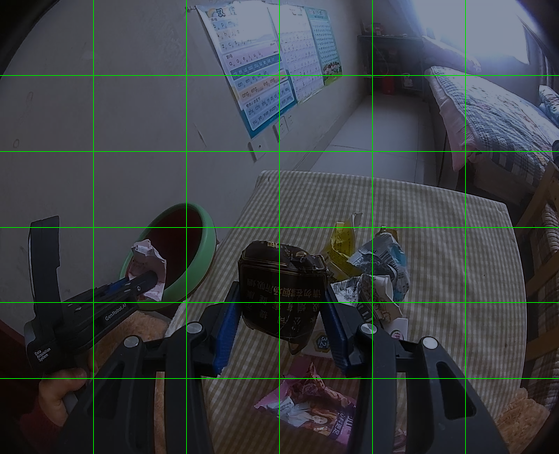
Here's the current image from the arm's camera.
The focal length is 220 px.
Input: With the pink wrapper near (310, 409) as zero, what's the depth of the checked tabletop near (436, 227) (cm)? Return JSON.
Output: {"value_cm": 12.9}
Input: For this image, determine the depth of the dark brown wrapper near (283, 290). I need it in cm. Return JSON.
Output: {"value_cm": 10.2}
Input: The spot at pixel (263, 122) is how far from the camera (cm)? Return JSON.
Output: {"value_cm": 78.9}
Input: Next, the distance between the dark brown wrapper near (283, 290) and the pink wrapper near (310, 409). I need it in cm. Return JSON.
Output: {"value_cm": 14.3}
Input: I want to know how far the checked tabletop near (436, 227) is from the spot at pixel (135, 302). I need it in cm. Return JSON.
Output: {"value_cm": 40.3}
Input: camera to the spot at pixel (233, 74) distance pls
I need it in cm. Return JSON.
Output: {"value_cm": 58.1}
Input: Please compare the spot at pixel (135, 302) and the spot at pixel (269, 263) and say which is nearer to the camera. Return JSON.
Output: {"value": "spot at pixel (269, 263)"}
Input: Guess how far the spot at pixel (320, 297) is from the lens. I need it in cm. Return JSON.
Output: {"value_cm": 10.5}
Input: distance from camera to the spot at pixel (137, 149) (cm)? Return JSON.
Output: {"value_cm": 42.9}
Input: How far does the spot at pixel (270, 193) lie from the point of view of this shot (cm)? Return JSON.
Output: {"value_cm": 42.4}
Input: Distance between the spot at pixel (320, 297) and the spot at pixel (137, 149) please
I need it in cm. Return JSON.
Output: {"value_cm": 56.4}
